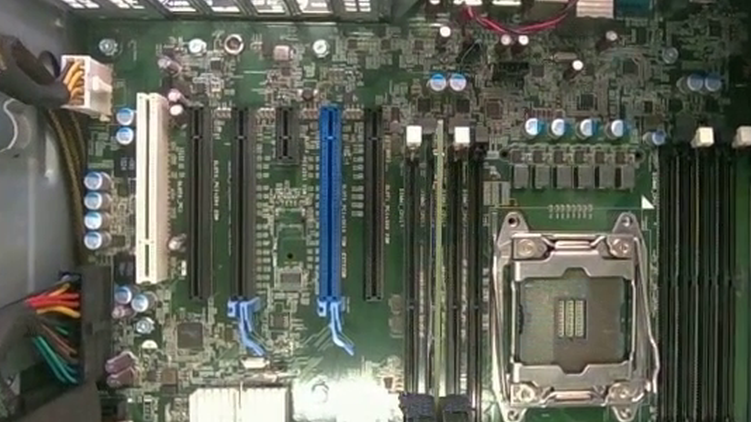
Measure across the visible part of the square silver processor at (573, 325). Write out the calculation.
Physical span ≈ 8.2 cm
Opposite edges: (571, 234), (575, 404)
Span in pixels = √((575 − 571)² + (404 − 234)²) = 170 px
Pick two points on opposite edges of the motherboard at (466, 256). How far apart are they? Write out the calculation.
Physical span ≈ 32.0 cm
Opposite edges: (94, 260), (747, 253)
Span in pixels = √((747 − 94)² + (260 − 253)²) = 653 px
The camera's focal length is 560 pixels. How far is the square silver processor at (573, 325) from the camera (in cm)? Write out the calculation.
Depth = focal length × physical span ÷ span in pixels = 560 × 8.2 ÷ 170 = 27.0 cm
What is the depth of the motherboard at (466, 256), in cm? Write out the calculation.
Depth = focal length × physical span ÷ span in pixels = 560 × 32.0 ÷ 653 = 27.4 cm
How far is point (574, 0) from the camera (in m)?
0.242
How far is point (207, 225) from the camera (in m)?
0.263
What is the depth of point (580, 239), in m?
0.269
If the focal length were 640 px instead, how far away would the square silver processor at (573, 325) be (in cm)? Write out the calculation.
Depth = focal length × physical span ÷ span in pixels = 640 × 8.2 ÷ 170 = 30.9 cm
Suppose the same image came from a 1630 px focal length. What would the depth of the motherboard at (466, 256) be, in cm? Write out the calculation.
Depth = focal length × physical span ÷ span in pixels = 1630 × 32.0 ÷ 653 = 79.9 cm
